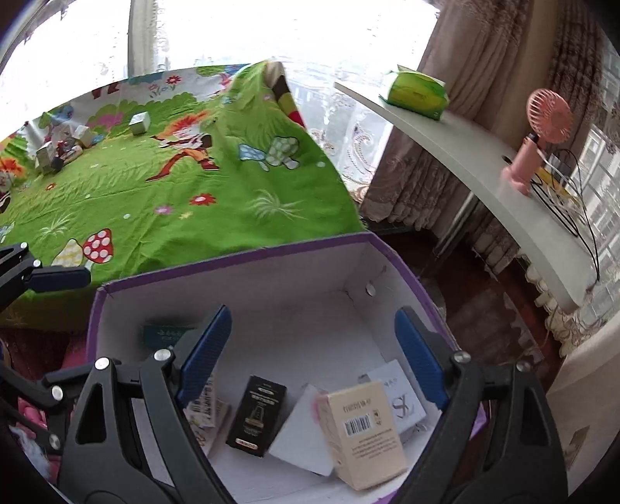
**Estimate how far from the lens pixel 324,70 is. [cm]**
59.3 cm

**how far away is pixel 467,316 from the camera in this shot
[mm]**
997 mm

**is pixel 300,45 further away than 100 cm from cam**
no

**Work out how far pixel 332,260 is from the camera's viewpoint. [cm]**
27.2 cm

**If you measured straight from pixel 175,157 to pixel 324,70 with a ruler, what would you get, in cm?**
52.7 cm

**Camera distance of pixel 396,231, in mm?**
1123 mm

